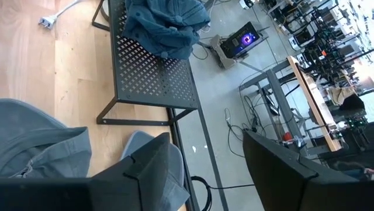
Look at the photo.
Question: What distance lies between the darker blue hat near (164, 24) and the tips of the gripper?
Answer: 349 millimeters.

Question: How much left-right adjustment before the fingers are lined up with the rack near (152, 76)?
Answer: 93 millimeters left.

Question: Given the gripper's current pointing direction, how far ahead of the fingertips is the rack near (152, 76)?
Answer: 336 millimeters.

